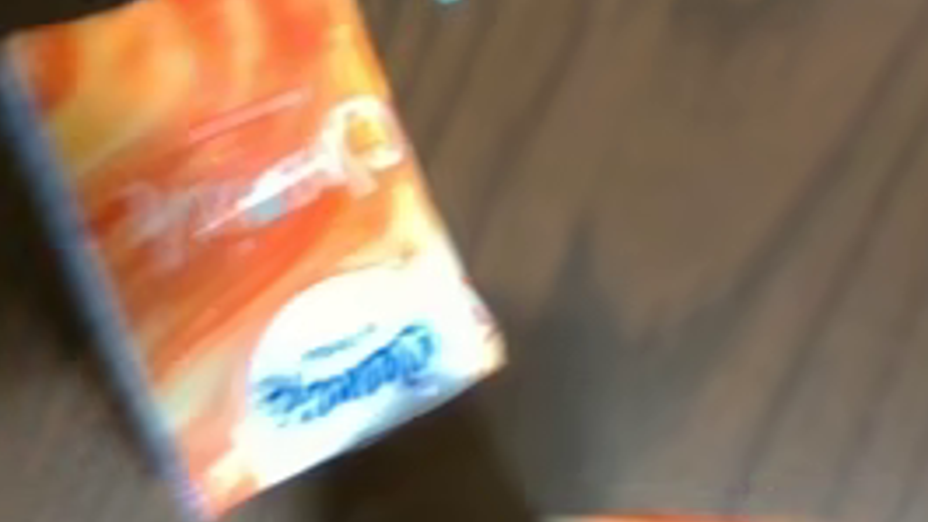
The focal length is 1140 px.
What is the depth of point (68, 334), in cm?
18.1
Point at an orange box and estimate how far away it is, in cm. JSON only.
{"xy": [285, 310], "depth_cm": 16.2}
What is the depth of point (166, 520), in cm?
18.3
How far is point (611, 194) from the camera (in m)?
0.216
